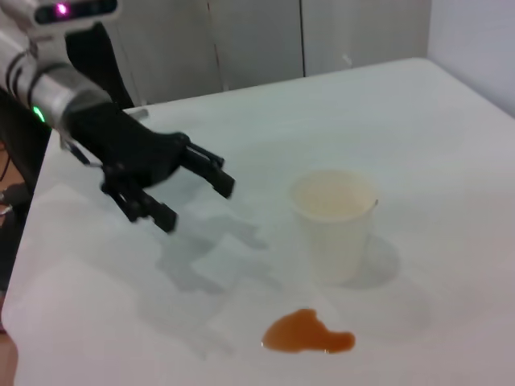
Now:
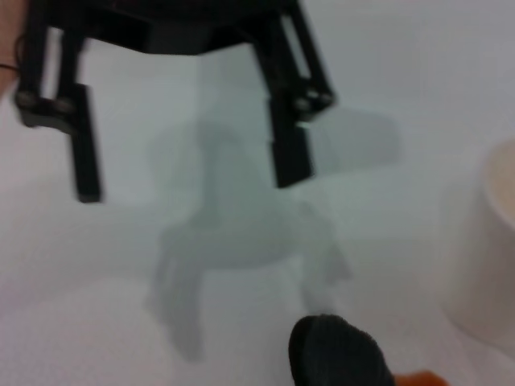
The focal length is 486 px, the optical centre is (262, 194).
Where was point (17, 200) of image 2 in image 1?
[49, 297]
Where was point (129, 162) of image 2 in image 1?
[112, 255]
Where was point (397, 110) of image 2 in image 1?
[274, 176]
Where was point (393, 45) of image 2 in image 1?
[263, 139]
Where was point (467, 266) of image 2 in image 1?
[312, 239]
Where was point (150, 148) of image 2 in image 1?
[123, 244]
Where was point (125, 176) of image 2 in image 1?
[112, 264]
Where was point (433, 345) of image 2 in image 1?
[316, 293]
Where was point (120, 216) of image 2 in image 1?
[115, 286]
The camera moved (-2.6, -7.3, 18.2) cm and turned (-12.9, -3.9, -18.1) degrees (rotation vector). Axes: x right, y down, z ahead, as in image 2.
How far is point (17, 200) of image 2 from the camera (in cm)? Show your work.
In image 1: (49, 297)
Lens distortion: small
Corrected for the turn = (49, 297) rotated by (12.9, 3.9, 18.1) degrees = (85, 123)
Shift in y = 123 − 200 = -77 px
Pixels from centre = 123 − 194 = -71 px
Depth = (focal length × move down − pixels from centre × move ahead) ÷ shift = (486 × (-7.3) − (-71) × 18.2) ÷ (-77) = (-3547.8 − (-1292.2)) ÷ (-77) = -2255.6 ÷ (-77) = 29.3 cm
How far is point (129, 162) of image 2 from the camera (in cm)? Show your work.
In image 1: (112, 255)
Lens distortion: small
Corrected for the turn = (112, 255) rotated by (12.9, 3.9, 18.1) degrees = (152, 103)
Shift in y = 103 − 162 = -59 px
Pixels from centre = 103 − 194 = -91 px
Depth = (focal length × move down − pixels from centre × move ahead) ÷ shift = (486 × (-7.3) − (-91) × 18.2) ÷ (-59) = (-3547.8 − (-1656.2)) ÷ (-59) = -1891.6 ÷ (-59) = 32.1 cm
